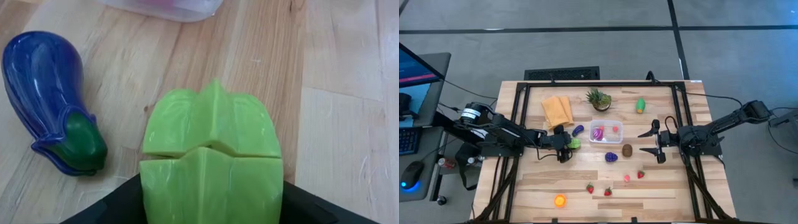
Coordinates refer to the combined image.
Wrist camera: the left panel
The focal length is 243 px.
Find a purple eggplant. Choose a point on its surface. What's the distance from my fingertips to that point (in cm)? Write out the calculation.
Where the fingertips would meet: pixel (199, 178), depth ≈ 11.0 cm
Purple eggplant: pixel (51, 100), depth ≈ 10.2 cm
Forward = object depth − fingertip depth = 10.2 − 11.0 = -0.8 cm
Right of the fingertips ≈ -6.3 cm
Down from the fingertips ≈ -3.4 cm
Straight-line distance = √(forward² + right² + down²) = √((-0.8)² + (-6.3)² + (-3.4)²) = 7.2 cm
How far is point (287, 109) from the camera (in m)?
0.129
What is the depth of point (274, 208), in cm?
7.6
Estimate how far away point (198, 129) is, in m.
0.081
